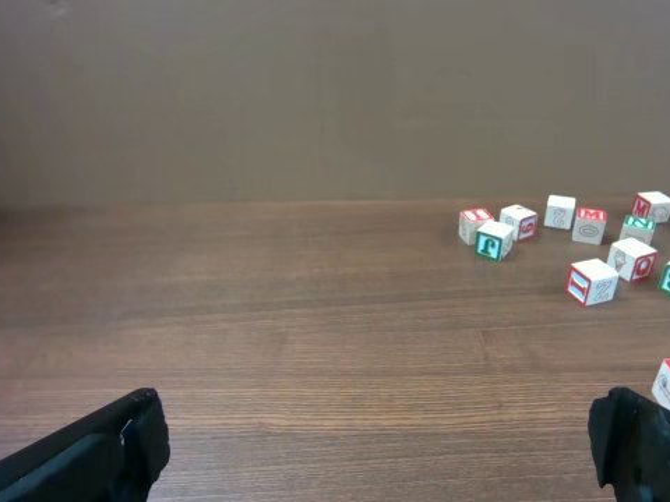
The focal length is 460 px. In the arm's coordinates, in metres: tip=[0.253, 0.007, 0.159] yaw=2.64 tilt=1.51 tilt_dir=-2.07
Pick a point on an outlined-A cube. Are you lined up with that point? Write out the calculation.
Outlined-A cube: at (631, 255)
Going straight down, the gripper lands: below the picture
Offset right in the picture ≈ 0.236 m
Offset up in the picture ≈ 0.308 m
Picture right, in the arm's axes = (cos(yaw), sin(yaw)) = (cos(2.64), sin(2.64)) = (-0.877, 0.481)
Picture up, in the arm's axes = (-sin(yaw), cos(yaw)) = (-0.481, -0.877)
Move = offset right × picture right + offset up × picture up = 0.236 × (-0.877, 0.481) + 0.308 × (-0.481, -0.877) = (-0.355, -0.157) m
Goal = tip + move = (0.253, 0.007) + (-0.355, -0.157) = (-0.102, -0.150) m
Length of the move = √((-0.355)² + (-0.157)²) = 0.388 m
Lined up (within 0.02 m)? 0.388 ≥ 0.02, so no
